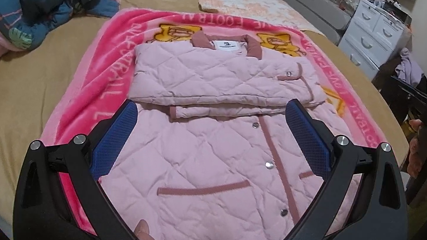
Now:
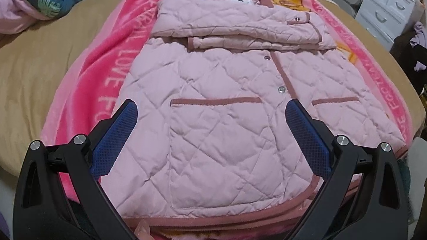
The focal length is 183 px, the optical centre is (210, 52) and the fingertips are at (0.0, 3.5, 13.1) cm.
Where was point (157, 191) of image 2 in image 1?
out of view
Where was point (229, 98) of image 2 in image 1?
[217, 186]
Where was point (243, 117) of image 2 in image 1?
[231, 206]
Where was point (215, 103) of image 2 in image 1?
[203, 192]
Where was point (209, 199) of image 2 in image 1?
out of view
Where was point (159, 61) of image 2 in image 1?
[141, 139]
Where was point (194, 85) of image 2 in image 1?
[180, 169]
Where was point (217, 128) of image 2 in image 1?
[207, 218]
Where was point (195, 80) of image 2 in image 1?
[180, 163]
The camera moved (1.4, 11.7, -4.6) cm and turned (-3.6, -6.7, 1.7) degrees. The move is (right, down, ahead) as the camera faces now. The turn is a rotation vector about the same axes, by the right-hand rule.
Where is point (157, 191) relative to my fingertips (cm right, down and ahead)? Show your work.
Match in image 1: out of view, so can't triangulate
Estimated depth ~ 16.6 cm
Right of the camera ~ -6.4 cm
Down from the camera ~ 16.8 cm
From the fingertips = (right, down, depth) - fingertips = (-6.4, 16.8, 16.6) - (0.0, 3.5, 13.1) = (-6.4, 13.3, 3.5) cm
Between the fingers? no
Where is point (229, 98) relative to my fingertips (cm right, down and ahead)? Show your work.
Match in image 1: (217, 186)
Lens distortion: too large to triangulate
Estimated depth ~ 27.8 cm
Right of the camera ~ 3.0 cm
Down from the camera ~ 7.3 cm
From the fingertips = (right, down, depth) - fingertips = (3.0, 7.3, 27.8) - (0.0, 3.5, 13.1) = (3.0, 3.8, 14.7) cm
Between the fingers? no
